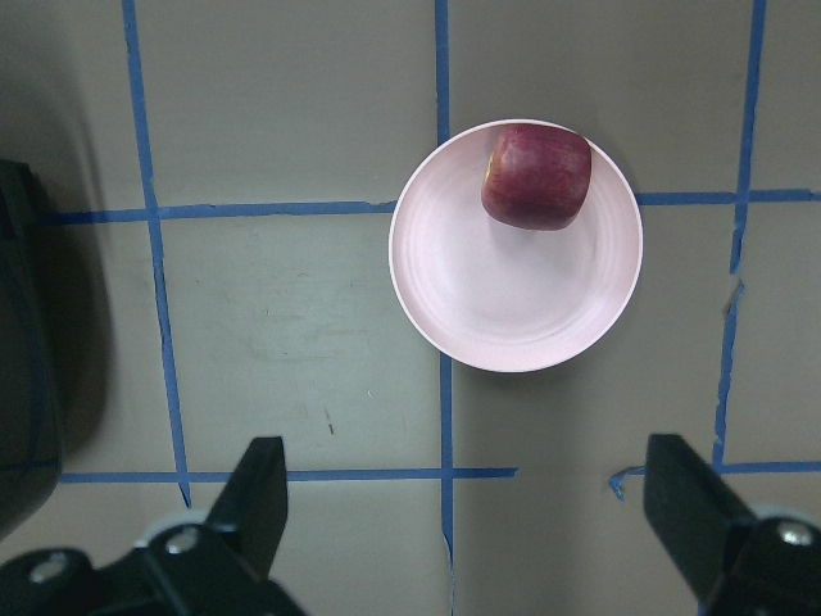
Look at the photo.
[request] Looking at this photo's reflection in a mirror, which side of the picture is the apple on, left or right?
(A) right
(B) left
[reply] (B) left
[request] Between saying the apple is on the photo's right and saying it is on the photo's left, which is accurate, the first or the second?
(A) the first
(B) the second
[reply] (A) the first
